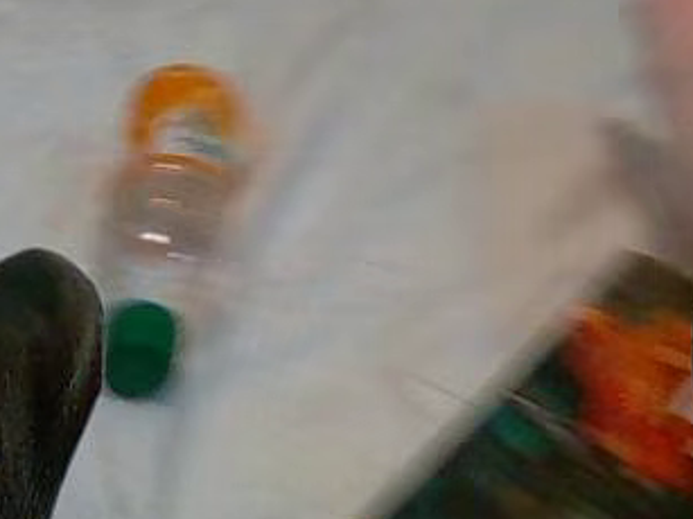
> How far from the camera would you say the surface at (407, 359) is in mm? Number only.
356
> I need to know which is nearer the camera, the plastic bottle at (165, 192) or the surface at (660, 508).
surface at (660, 508)
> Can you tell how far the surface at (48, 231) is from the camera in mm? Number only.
402
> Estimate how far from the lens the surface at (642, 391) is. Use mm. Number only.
347
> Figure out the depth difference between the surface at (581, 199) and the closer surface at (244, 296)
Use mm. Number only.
92
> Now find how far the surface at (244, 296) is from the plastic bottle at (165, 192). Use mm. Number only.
59
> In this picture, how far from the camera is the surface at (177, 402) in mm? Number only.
329
